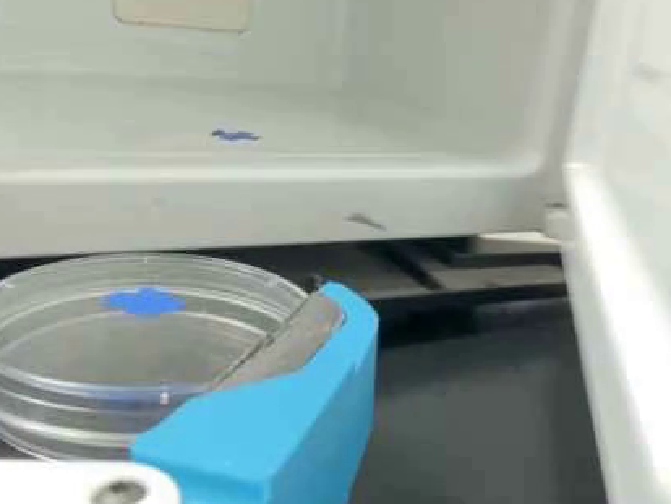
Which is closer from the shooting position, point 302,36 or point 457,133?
point 457,133

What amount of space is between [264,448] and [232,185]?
23.7cm

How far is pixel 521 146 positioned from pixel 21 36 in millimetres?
353

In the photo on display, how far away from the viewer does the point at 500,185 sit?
0.353m

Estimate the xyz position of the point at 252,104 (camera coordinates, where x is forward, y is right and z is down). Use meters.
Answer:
(0.462, -0.055, -0.097)

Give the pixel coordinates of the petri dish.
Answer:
[68, 336]

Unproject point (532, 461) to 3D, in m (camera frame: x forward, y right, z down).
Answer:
(0.247, 0.068, 0.073)

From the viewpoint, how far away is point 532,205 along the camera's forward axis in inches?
14.31

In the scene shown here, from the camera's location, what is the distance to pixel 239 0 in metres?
0.531

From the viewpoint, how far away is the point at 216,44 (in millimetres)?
536

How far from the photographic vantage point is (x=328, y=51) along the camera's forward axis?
1.849 ft

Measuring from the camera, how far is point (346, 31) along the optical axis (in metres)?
0.561

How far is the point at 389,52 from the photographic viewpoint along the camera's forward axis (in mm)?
506

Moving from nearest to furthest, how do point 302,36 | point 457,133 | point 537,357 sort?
point 537,357, point 457,133, point 302,36

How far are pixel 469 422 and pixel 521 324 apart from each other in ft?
0.294

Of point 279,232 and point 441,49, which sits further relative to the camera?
point 441,49

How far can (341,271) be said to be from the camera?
34.4cm

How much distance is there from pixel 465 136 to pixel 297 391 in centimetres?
34.8
